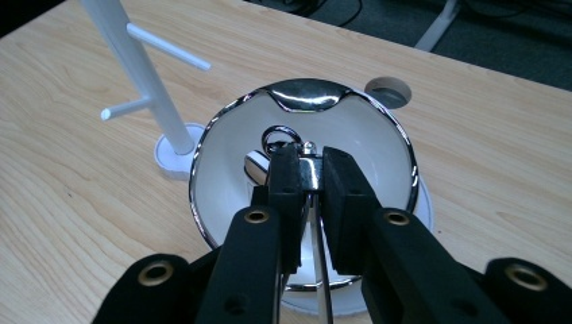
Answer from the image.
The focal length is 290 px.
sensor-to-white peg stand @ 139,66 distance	199 millimeters
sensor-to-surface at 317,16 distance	1565 millimeters
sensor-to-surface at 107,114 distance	179 millimeters
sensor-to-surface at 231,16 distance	427 millimeters
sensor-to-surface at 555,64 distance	1241 millimeters
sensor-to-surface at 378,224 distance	70 millimeters
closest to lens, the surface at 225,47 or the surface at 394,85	the surface at 394,85
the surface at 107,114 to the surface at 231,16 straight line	310 millimeters
